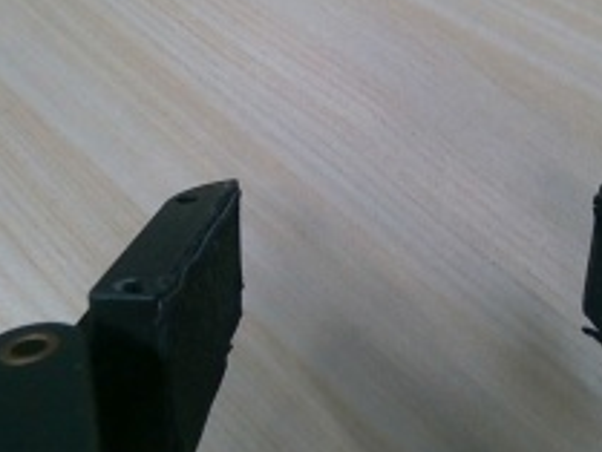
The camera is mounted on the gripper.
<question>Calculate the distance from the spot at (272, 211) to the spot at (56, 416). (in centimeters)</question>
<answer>8cm</answer>
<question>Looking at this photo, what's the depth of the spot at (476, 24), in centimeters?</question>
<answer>15cm</answer>
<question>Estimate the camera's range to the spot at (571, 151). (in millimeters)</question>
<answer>131mm</answer>
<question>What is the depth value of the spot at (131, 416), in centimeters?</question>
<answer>7cm</answer>
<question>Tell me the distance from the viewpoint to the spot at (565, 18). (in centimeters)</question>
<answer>14cm</answer>
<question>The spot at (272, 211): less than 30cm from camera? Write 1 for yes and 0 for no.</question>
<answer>1</answer>
